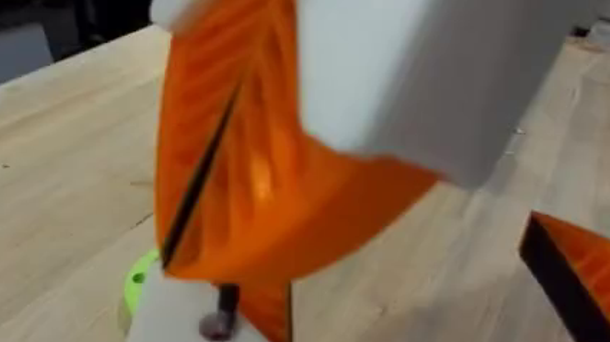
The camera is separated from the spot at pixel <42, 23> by 152.3 cm.
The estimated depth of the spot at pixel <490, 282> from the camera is 40.6 cm.
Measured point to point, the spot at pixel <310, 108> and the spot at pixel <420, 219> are 39.4 cm apart.
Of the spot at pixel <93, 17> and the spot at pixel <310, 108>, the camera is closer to the spot at pixel <310, 108>.
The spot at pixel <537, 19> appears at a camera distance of 8.5 cm.
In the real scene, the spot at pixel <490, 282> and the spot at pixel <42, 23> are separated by 153.1 cm, point to point.
